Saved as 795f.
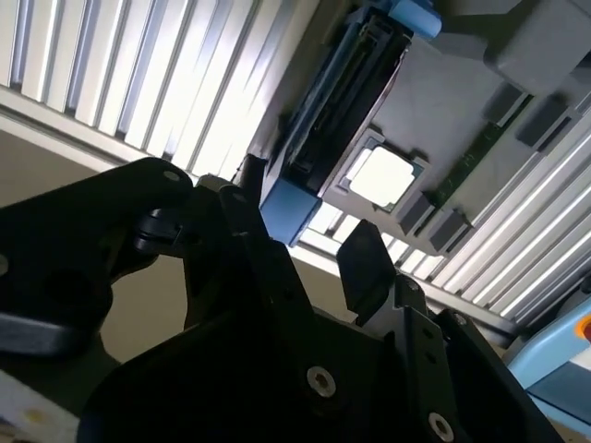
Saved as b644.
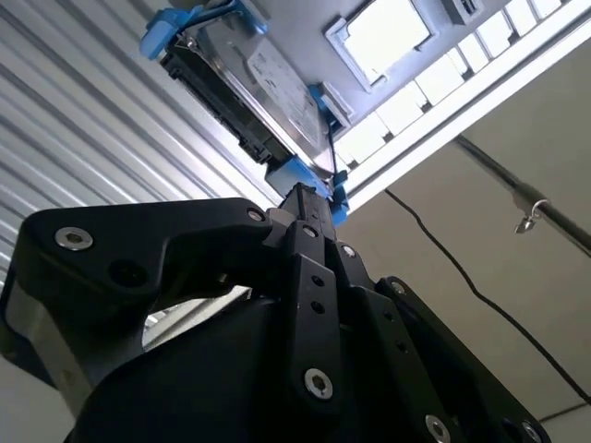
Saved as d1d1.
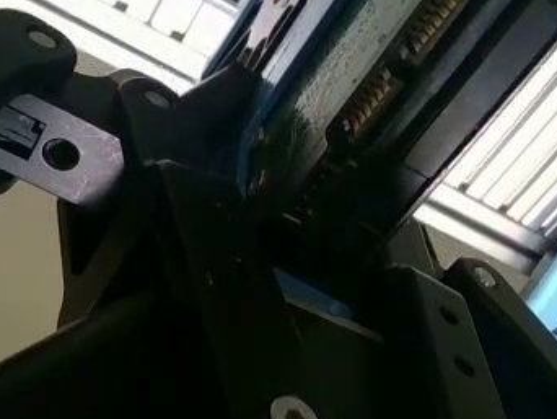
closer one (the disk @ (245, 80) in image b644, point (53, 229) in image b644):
Point (53, 229) in image b644.
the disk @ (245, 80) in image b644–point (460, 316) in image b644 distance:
171.8 cm.
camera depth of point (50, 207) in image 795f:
7.2 cm.
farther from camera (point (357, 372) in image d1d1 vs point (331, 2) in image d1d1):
Point (331, 2) in image d1d1.
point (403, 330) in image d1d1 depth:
9.4 cm.
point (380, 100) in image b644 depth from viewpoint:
30.1 cm.
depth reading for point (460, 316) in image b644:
162.8 cm.
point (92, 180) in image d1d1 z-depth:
10.0 cm.
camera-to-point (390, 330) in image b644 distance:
8.5 cm.
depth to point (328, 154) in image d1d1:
10.4 cm.
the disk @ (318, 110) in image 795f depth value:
14.1 cm.
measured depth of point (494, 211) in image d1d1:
50.1 cm.
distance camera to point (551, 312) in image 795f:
39.7 cm.
